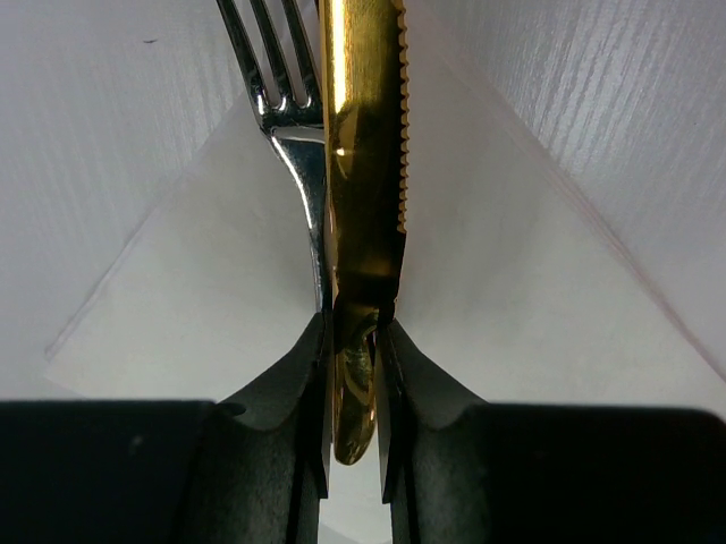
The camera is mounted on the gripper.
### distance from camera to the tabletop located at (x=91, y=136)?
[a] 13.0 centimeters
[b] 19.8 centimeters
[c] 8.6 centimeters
a

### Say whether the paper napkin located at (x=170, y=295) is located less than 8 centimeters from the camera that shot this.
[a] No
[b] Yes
a

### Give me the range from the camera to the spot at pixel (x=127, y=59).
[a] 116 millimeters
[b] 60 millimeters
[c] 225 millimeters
a

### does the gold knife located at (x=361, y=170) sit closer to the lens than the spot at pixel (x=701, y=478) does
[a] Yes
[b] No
b

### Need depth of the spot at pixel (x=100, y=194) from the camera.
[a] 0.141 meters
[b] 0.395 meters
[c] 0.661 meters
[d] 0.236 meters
a

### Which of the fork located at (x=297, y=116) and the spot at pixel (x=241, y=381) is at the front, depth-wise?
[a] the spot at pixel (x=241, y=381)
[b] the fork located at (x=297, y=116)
b

